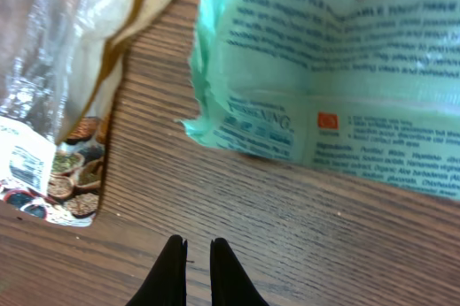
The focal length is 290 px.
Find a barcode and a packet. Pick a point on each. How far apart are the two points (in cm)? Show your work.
Barcode: at (27, 165), depth: about 12.7 cm
Packet: at (27, 44), depth: about 10.8 cm
Gap across the image: about 4.9 cm
Depth gap = 12.7 - 10.8 = 1.9 cm
Distance = sqrt(gap across the image^2 + depth gap^2) = sqrt(4.9^2 + 1.9^2) = 5.3 cm
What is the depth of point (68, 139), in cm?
12.2
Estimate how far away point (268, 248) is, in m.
0.14
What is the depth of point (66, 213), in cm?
15.3
